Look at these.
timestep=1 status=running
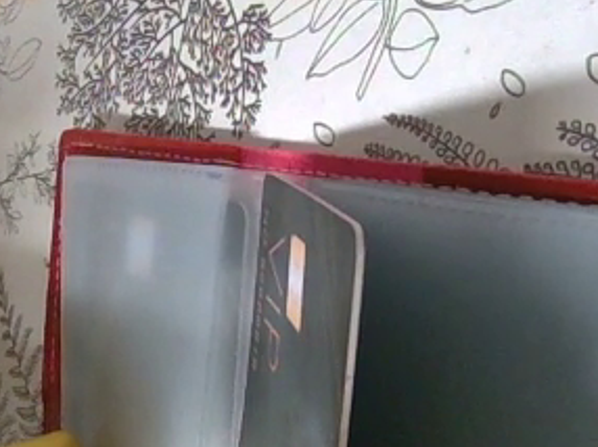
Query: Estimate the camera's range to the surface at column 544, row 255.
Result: Around 0.090 meters
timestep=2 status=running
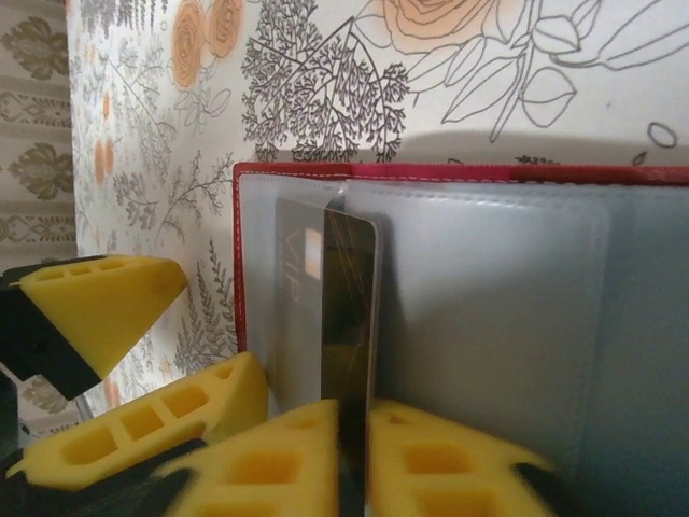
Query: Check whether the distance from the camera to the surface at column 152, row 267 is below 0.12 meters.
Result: Nope
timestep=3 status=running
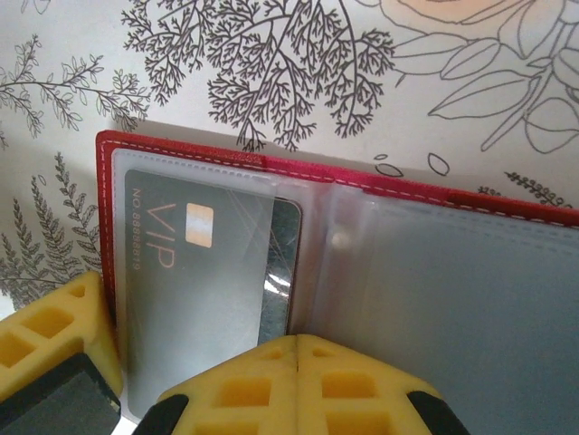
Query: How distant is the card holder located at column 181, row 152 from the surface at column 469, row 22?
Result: Around 0.074 meters
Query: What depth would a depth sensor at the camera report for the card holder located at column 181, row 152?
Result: Around 0.097 meters
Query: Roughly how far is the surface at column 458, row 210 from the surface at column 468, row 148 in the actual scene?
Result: Around 0.013 meters
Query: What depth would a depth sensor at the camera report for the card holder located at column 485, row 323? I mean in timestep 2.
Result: Around 0.075 meters
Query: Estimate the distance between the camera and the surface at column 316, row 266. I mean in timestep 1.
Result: Around 0.096 meters
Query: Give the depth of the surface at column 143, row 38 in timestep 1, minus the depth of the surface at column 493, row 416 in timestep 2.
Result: 0.098 meters
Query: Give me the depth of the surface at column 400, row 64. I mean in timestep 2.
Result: Around 0.096 meters
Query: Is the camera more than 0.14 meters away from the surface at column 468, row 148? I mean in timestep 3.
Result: Nope
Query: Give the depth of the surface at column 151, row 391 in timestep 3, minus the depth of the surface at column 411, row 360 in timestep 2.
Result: 0.031 meters
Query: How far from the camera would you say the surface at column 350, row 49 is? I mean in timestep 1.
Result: Around 0.128 meters
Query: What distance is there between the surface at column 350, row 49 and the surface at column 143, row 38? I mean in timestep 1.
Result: Around 0.063 meters
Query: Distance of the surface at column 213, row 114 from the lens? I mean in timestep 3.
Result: Around 0.096 meters
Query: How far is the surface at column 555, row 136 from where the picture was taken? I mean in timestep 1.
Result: Around 0.100 meters
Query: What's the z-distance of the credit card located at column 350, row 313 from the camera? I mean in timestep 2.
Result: Around 0.094 meters
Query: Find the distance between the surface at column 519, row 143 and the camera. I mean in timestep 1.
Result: Around 0.103 meters
